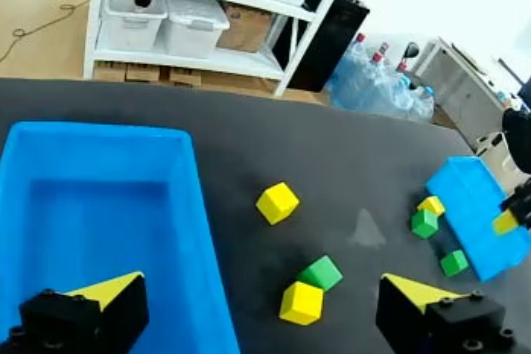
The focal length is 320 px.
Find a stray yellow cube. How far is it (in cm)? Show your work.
Position in the image: (279, 201)
Opposite edges: (263, 213), (292, 190)
Span in the image = √((292 - 263)² + (213 - 190)²) = 37 px
Physical span ≈ 4.0 cm
Distance = focal length × physical span / span in the image = 320 × 4.0 / 37 = 34.6 cm
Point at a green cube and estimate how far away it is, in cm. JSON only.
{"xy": [323, 275], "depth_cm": 29.6}
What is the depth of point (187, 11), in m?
1.379
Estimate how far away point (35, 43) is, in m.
1.381
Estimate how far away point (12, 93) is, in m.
0.315
